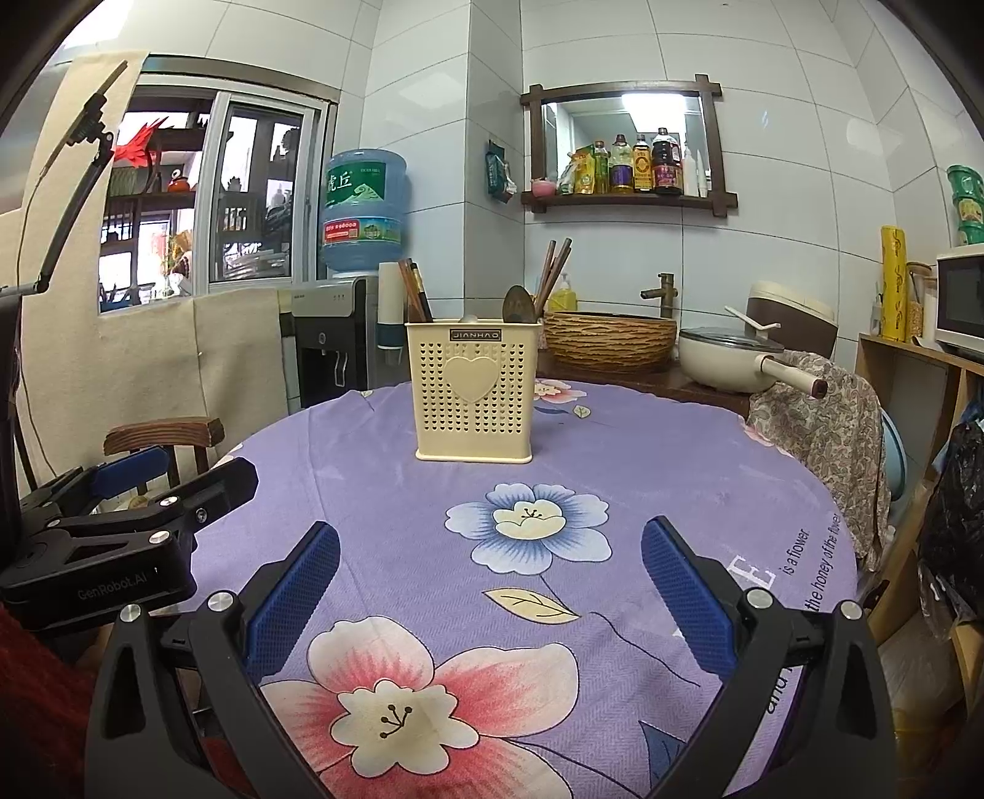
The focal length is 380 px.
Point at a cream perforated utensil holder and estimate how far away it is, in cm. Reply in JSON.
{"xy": [473, 373], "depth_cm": 39.1}
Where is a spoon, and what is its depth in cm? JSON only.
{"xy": [517, 306], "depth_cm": 39.6}
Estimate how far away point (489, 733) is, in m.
0.123
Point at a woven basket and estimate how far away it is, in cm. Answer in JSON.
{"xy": [609, 342], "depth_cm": 87.5}
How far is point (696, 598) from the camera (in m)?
0.073
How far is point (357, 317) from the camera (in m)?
0.934
